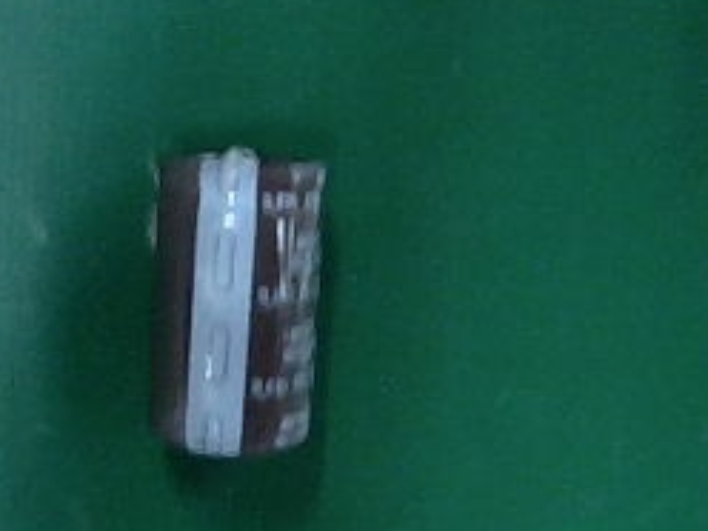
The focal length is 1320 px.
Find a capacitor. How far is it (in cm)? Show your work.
Pixel: (232, 215)
Edges: (227, 456), (242, 148)
Size in the image = √((242 - 227)² + (456 - 148)²) = 308 px
Actual size ≈ 5.9 cm
Depth = focal length × actual size / size in the image = 1320 × 5.9 / 308 = 25.3 cm
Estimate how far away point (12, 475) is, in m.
0.260
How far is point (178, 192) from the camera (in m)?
0.247
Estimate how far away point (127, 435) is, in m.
0.261
